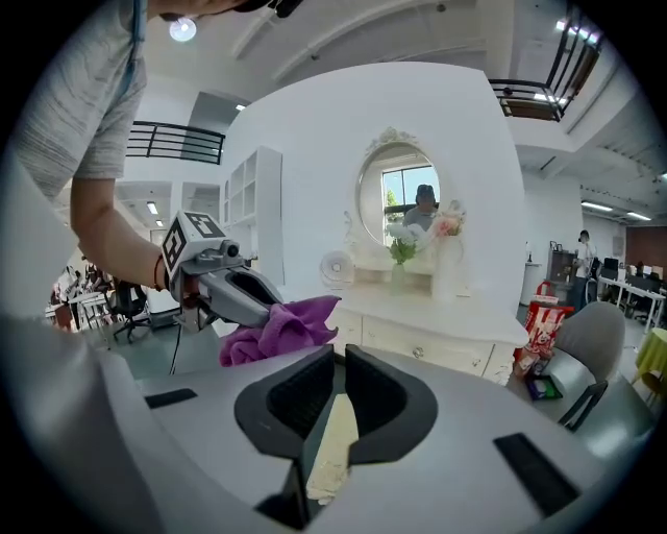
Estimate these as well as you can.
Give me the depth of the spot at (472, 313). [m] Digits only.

0.408

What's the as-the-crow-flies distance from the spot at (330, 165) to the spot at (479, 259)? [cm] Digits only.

106.4

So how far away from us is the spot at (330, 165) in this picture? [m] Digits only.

1.002

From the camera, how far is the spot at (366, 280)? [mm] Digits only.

897

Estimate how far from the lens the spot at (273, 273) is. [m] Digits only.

1.386

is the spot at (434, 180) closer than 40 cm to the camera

no

